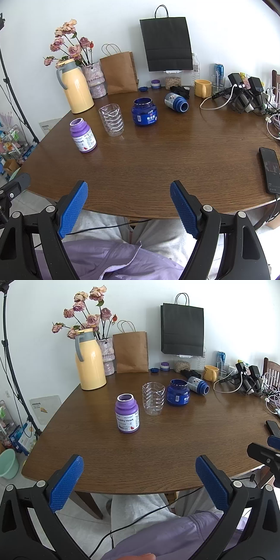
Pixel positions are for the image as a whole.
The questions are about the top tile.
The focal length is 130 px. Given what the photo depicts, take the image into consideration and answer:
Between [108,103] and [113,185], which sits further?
[108,103]

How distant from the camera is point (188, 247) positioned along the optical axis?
232 millimetres

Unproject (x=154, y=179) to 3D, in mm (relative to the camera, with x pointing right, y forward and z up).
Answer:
(34, 287, -87)

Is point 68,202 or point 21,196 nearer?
point 68,202

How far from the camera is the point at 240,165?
265 mm

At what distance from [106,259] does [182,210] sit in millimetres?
229

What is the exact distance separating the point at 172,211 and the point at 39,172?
0.429m

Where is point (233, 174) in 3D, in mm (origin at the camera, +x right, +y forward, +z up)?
(227, 253, -78)

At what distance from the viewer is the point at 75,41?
2.180 feet

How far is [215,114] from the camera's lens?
470mm

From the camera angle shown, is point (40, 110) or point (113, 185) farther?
point (40, 110)

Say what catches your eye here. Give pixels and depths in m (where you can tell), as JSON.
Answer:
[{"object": "clear ribbed plastic cup", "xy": [112, 120]}, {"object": "phone", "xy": [272, 170]}, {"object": "blue bottle", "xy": [175, 102], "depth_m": 0.478}, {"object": "yellow mug", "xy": [202, 88], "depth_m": 0.558}]

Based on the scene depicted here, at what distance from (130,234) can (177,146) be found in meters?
0.339

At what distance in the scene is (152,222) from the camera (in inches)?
13.57

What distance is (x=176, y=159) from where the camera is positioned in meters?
0.324

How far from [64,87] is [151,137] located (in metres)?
0.523

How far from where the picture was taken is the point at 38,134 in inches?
50.89

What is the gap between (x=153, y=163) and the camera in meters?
0.325
